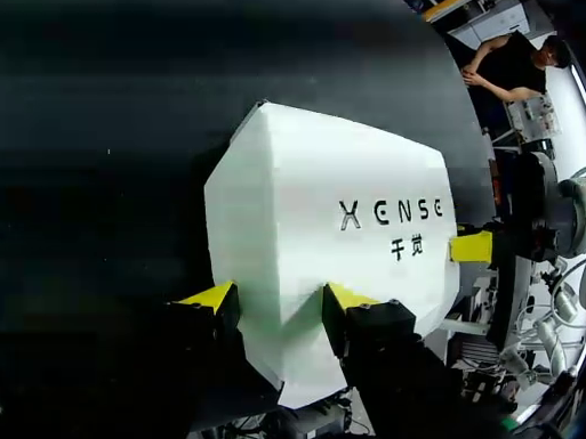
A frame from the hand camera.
How far apart, point to point, are the spot at pixel (x=216, y=209) and the spot at pixel (x=406, y=237)?
(a) 2.3cm (b) 6.8cm (c) 11.6cm (d) 4.0cm
(c) 11.6cm
How far off is the spot at pixel (x=447, y=88) from the spot at pixel (x=131, y=195)?
(a) 76.6cm (b) 38.5cm (c) 54.3cm (d) 108.2cm
(c) 54.3cm
Relative to the camera, is the spot at pixel (x=417, y=63) farther off than the spot at pixel (x=406, y=237)?
(a) No (b) Yes
(b) Yes
What is the direct line distance between the spot at pixel (x=282, y=198) and the spot at pixel (x=316, y=373)?
(a) 8.9cm (b) 37.8cm (c) 18.4cm (d) 77.6cm
(a) 8.9cm
In this image, which is closer: the spot at pixel (x=216, y=209) or the spot at pixel (x=282, y=198)?
(a) the spot at pixel (x=282, y=198) (b) the spot at pixel (x=216, y=209)
(a) the spot at pixel (x=282, y=198)
Which of these two is further from the camera: the spot at pixel (x=316, y=373), the spot at pixel (x=447, y=88)?
(a) the spot at pixel (x=447, y=88) (b) the spot at pixel (x=316, y=373)
(a) the spot at pixel (x=447, y=88)
How far does the camera sit from the spot at pixel (x=131, y=195)?
(a) 10.5cm (b) 6.6cm
(a) 10.5cm
